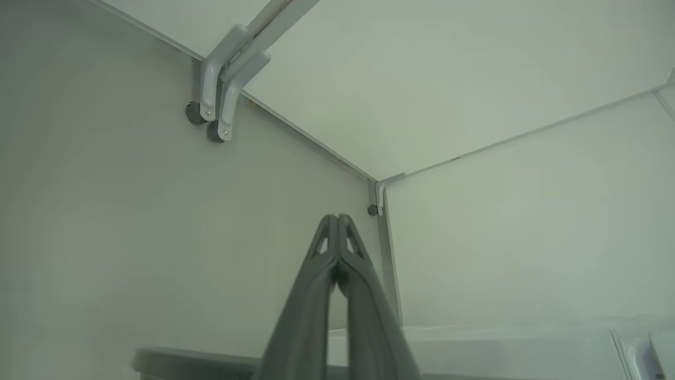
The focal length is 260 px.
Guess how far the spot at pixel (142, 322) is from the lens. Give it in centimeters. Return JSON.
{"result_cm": 47.7}
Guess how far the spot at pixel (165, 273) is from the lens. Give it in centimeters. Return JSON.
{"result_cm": 53.3}
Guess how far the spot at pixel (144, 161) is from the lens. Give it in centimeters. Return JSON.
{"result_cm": 55.3}
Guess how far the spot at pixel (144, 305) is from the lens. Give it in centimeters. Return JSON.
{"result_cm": 48.8}
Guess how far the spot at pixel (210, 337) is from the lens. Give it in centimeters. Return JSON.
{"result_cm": 56.4}
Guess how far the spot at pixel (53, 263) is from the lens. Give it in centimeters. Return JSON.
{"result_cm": 40.2}
